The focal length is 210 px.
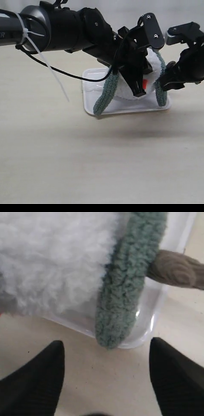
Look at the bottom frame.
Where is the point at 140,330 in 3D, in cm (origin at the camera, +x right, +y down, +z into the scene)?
(4.4, 1.9, 23.8)

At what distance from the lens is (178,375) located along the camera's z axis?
0.082 metres

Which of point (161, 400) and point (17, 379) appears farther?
point (161, 400)

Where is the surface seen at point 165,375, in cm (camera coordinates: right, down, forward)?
(2.8, 2.8, 9.7)

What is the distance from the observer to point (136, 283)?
11.1 centimetres

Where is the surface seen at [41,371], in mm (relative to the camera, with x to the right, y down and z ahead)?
(-23, 22, 82)

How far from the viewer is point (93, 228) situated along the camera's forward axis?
0.098 metres

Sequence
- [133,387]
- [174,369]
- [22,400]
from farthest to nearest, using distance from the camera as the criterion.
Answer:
1. [133,387]
2. [174,369]
3. [22,400]

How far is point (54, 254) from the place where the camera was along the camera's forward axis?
8.9cm

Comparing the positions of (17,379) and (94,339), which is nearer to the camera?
(17,379)

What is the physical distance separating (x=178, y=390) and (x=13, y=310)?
3.02 inches

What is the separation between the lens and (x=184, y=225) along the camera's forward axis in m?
0.241

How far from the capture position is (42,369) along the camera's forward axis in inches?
3.33

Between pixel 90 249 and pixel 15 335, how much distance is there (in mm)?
182

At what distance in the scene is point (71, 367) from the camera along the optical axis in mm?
239

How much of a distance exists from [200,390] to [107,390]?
181mm

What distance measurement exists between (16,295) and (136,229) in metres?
0.065

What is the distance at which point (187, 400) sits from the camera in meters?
0.074

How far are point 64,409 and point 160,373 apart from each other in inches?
6.65

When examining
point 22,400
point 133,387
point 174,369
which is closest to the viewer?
point 22,400

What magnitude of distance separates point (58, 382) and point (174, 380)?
56 mm

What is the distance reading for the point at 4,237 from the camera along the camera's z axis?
0.269 feet

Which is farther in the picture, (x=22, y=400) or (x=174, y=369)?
(x=174, y=369)
